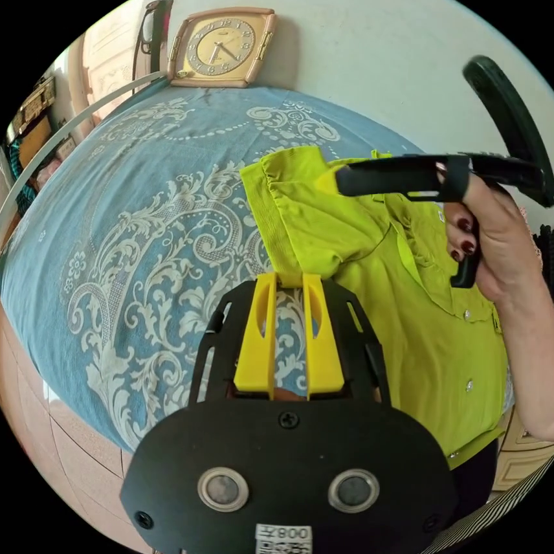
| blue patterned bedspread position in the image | (x=138, y=225) |
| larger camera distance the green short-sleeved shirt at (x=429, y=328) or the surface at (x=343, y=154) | The surface at (x=343, y=154). |
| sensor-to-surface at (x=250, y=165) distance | 32.6 cm. |
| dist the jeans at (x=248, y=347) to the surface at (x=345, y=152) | No jeans in view. |
